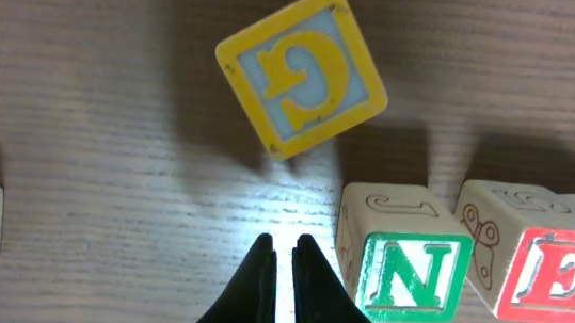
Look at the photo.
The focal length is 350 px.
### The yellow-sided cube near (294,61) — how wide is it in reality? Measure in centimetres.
3.0 cm

